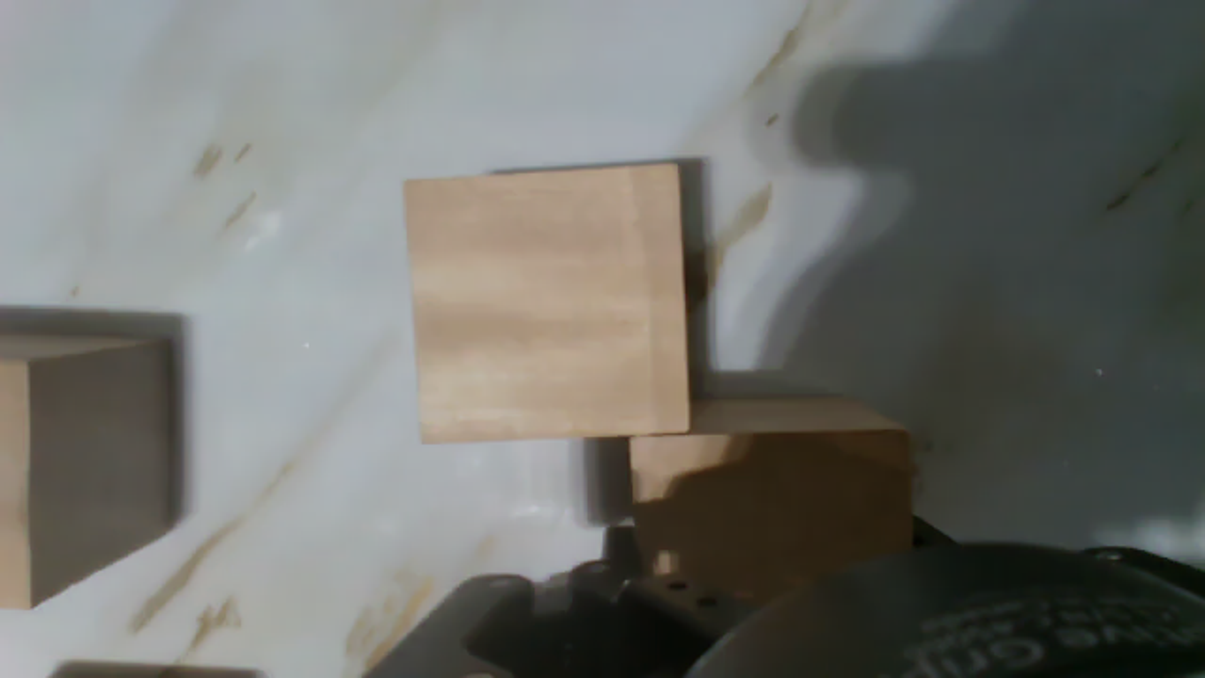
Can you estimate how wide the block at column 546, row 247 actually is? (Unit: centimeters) Approximately 6.0 cm
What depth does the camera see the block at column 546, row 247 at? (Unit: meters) Approximately 0.190 m
